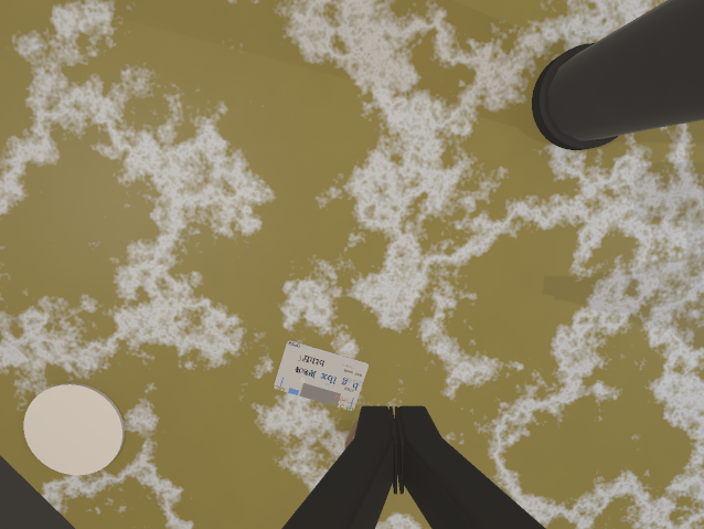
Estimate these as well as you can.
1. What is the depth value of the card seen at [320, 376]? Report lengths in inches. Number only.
18.0
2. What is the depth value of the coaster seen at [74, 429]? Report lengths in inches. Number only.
18.0
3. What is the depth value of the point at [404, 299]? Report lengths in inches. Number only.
17.6
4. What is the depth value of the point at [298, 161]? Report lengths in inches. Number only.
16.7
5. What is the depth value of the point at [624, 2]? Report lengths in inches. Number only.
16.0
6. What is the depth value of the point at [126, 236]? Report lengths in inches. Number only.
17.0
